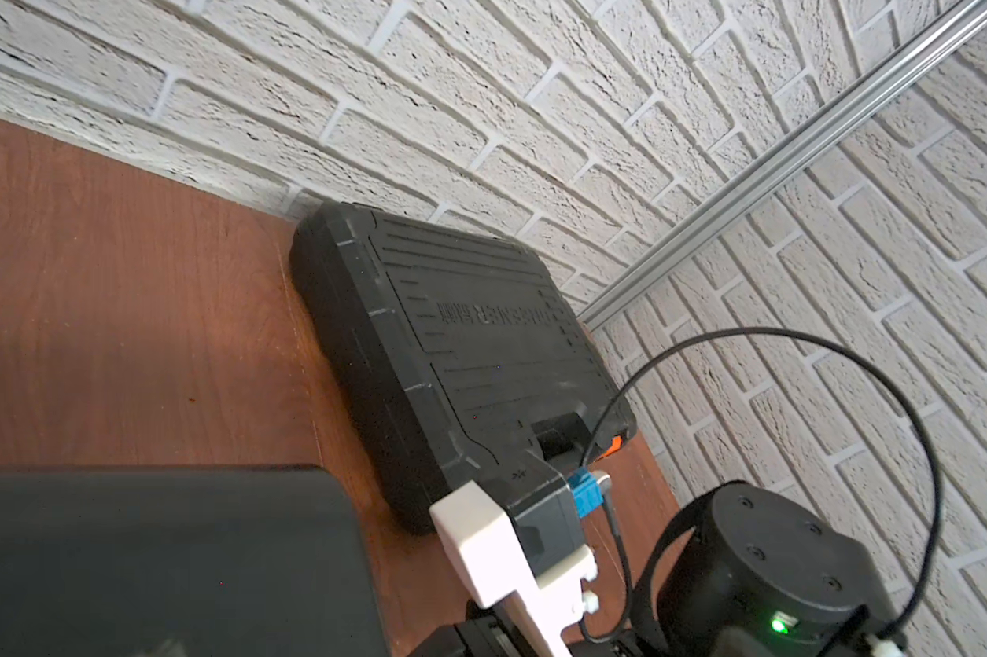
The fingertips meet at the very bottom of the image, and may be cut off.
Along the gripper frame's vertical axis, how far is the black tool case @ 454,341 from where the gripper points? Go 4.3 inches down.
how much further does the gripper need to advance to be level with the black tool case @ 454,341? Still 13.6 inches.
